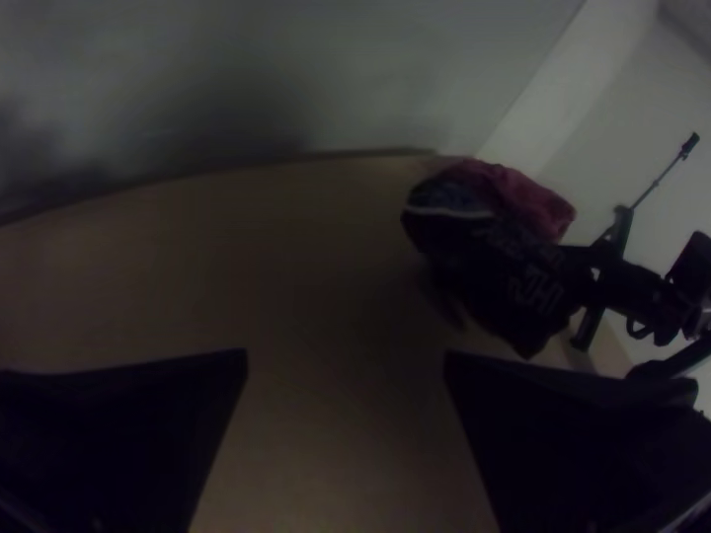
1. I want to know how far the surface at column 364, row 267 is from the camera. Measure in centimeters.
~46.0 centimeters.
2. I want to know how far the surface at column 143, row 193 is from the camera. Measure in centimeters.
~38.3 centimeters.
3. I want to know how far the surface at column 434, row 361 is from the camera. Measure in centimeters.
~41.0 centimeters.
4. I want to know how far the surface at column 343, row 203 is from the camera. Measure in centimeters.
~52.5 centimeters.
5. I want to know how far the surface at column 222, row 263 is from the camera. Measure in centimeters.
~37.5 centimeters.
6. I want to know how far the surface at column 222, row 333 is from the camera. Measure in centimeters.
~32.5 centimeters.
